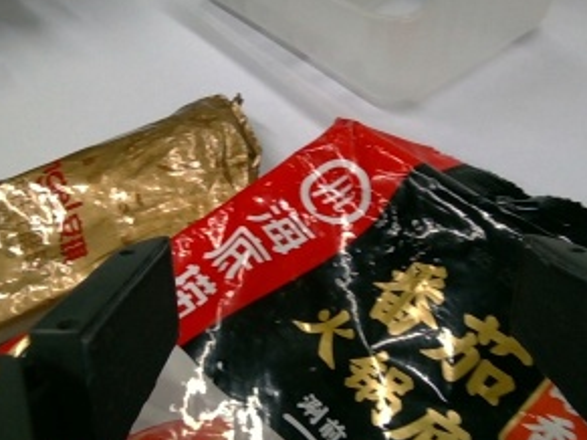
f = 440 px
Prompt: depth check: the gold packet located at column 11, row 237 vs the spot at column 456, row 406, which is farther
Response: The gold packet located at column 11, row 237 lies farther out.

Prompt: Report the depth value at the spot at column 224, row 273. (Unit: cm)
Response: I'd say 14.0 cm.

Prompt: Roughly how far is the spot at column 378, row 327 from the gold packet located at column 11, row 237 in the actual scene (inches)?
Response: 5.5 in or so.

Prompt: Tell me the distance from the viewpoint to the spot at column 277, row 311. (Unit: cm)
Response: About 13.4 cm from the camera.

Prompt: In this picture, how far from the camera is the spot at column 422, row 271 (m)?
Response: The camera is 0.135 m from the spot at column 422, row 271.

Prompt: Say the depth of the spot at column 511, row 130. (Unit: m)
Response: Somewhere near 0.209 m.

